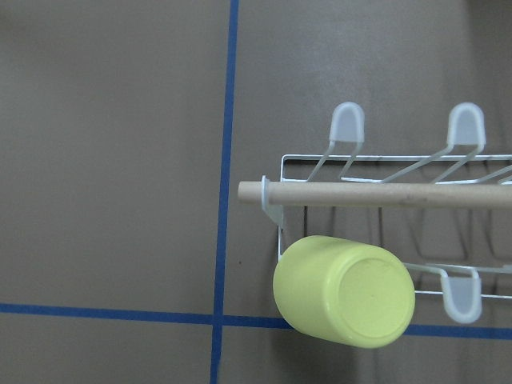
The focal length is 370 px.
The width of the yellow cup is 5.9 cm.
